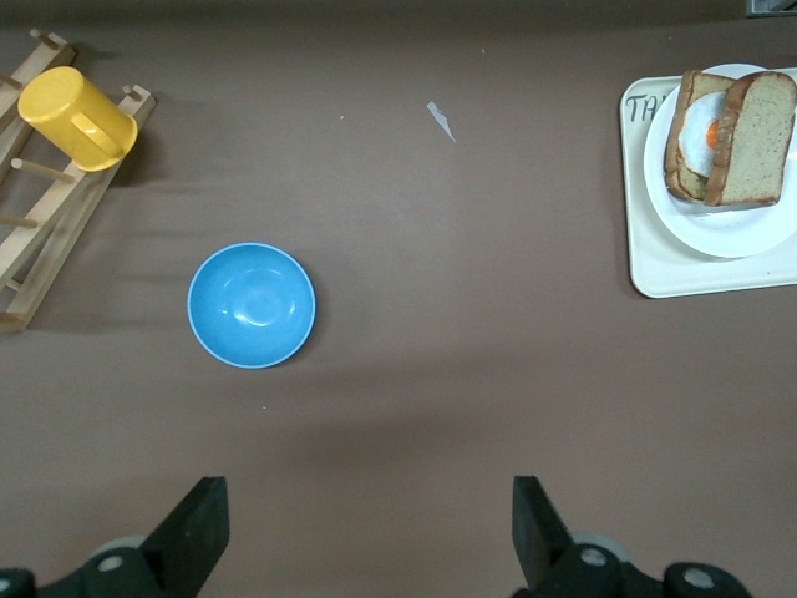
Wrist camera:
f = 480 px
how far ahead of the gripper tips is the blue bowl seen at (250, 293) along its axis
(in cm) The axial distance from the jaws to the blue bowl seen at (250, 293) is 39.1 centimetres.
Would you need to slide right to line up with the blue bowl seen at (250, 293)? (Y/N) N
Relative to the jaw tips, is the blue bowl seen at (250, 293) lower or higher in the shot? In the shot, the blue bowl seen at (250, 293) appears higher than the jaw tips.
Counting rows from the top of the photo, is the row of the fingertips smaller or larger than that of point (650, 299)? The row number is larger for the fingertips.
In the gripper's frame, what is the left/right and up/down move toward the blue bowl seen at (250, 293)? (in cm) In the gripper's own frame, pointing the fingers straight at the blue bowl seen at (250, 293) calls for a shift of 16.3 centimetres left and 4.1 centimetres up.
